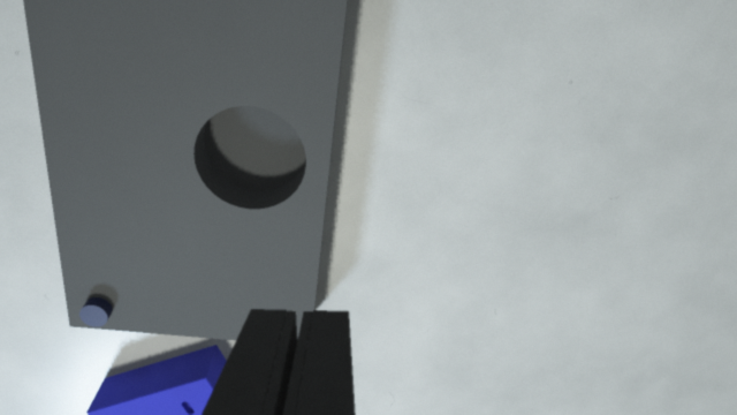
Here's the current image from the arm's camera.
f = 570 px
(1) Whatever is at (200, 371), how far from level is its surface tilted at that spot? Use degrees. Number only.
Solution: 89
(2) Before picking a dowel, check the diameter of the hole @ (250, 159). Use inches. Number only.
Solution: 1.9
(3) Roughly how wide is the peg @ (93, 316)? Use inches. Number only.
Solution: 0.5
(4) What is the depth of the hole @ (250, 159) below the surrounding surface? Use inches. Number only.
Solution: 0.8
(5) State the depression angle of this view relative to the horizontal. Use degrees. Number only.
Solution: 62
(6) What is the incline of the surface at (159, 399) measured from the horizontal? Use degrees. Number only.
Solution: 1
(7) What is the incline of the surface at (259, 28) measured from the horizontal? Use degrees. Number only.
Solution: 0
